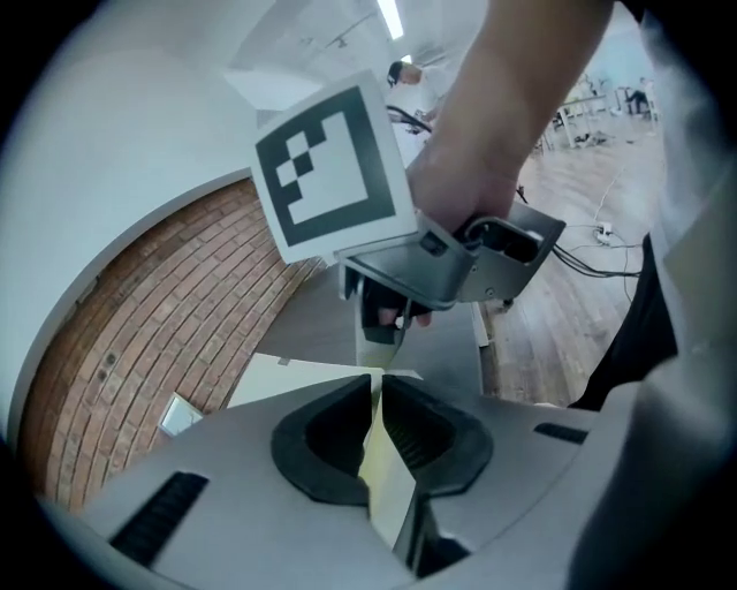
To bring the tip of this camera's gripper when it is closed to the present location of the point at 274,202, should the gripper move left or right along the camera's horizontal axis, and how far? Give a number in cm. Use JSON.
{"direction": "left", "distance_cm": 5.8}

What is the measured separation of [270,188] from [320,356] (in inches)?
12.66

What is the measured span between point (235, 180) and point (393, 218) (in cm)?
104.1

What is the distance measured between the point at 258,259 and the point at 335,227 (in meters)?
0.868

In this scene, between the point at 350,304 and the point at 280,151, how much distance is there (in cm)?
35.8

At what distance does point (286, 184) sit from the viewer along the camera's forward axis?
0.071 m

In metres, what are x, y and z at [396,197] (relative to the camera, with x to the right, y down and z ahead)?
(0.011, -0.040, 0.067)

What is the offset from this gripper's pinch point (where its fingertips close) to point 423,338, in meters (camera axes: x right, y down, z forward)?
(0.061, 0.006, 0.113)

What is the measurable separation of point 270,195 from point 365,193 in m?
0.051

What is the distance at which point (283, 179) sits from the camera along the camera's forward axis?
0.070m

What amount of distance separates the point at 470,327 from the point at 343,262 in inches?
6.95

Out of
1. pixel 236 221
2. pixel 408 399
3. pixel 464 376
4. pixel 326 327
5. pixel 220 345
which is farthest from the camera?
pixel 236 221

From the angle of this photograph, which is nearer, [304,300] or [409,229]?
[409,229]

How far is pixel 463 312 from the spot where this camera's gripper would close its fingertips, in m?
0.154

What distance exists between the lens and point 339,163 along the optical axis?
0.064 metres

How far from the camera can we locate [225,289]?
0.599 meters

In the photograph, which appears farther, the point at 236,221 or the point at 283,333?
the point at 236,221

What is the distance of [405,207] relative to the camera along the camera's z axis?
0.225 feet

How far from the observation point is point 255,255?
29.14 inches

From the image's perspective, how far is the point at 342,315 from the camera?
398mm

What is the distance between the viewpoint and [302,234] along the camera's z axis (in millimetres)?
82

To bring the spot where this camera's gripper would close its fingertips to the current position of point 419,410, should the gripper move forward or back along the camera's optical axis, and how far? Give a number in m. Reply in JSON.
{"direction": "back", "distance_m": 0.053}

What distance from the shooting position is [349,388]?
0.068 meters

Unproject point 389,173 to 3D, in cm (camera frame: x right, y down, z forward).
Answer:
(0.7, -5.0, 6.3)

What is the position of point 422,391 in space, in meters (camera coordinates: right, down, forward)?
(0.021, 0.041, 0.066)

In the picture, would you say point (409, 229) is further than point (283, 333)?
No

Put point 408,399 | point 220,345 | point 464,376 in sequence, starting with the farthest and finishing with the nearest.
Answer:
point 220,345 → point 464,376 → point 408,399
